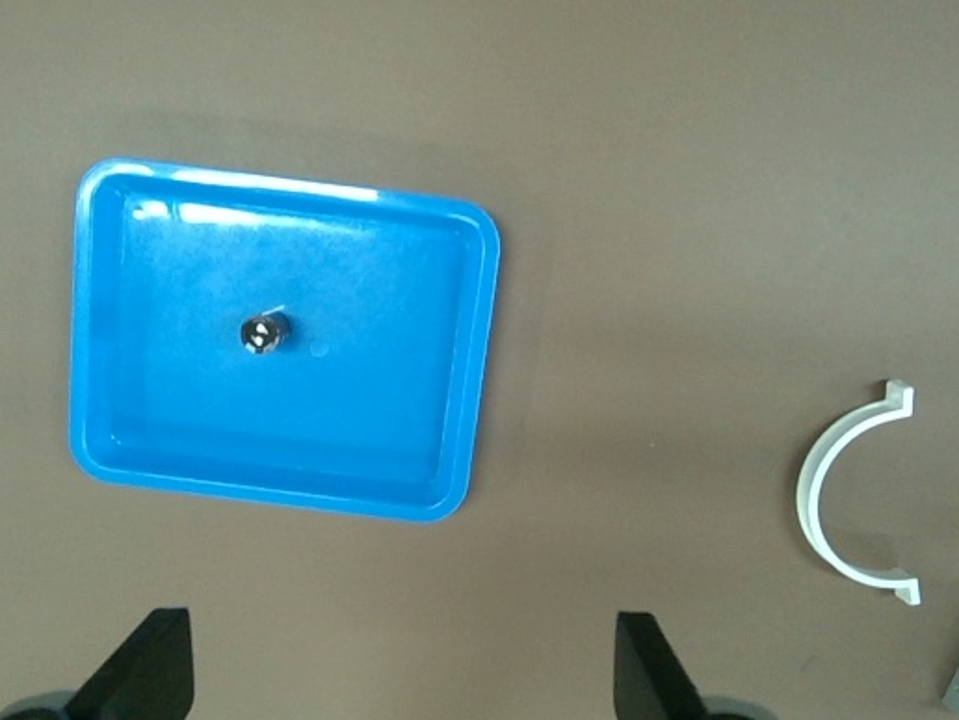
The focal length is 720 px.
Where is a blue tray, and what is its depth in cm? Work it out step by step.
Location: (350, 417)
Endpoints: (73, 313), (484, 366)
Size in pixels = √((484 - 73)² + (366 - 313)²) = 414 px
Real size ≈ 33.4 cm
Depth = focal length · real size / size in pixels = 720 · 33.4 / 414 = 58.1 cm
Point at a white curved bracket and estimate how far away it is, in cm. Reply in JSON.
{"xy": [894, 408], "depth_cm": 59.4}
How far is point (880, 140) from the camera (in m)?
0.575
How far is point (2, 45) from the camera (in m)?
0.562
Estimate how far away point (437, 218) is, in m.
0.566
